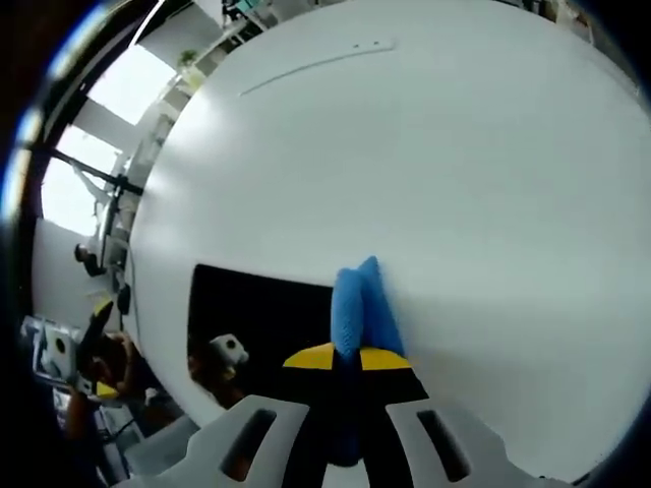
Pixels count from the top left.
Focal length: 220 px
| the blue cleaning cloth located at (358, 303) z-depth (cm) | 11.4 |
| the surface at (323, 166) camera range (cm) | 18.7 |
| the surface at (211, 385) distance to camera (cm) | 18.2 |
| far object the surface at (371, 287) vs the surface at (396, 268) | surface at (396, 268) |
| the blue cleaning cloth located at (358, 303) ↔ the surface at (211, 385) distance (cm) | 21.6 |
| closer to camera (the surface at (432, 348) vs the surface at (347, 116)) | surface at (432, 348) |
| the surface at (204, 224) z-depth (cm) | 24.4 |
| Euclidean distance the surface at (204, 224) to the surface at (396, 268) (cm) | 24.0 |
